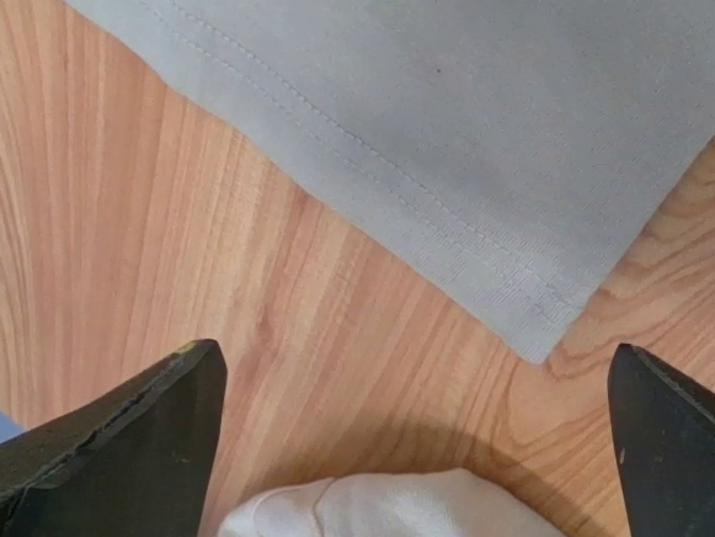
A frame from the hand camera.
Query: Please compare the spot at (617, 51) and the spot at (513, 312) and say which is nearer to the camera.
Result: the spot at (617, 51)
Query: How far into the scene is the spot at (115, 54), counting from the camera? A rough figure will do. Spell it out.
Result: twenty-three centimetres
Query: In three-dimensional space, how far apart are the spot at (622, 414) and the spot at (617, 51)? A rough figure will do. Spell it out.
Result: seven centimetres
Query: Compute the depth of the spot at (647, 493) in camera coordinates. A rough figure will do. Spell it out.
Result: twelve centimetres
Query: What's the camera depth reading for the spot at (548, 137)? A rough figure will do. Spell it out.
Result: seventeen centimetres
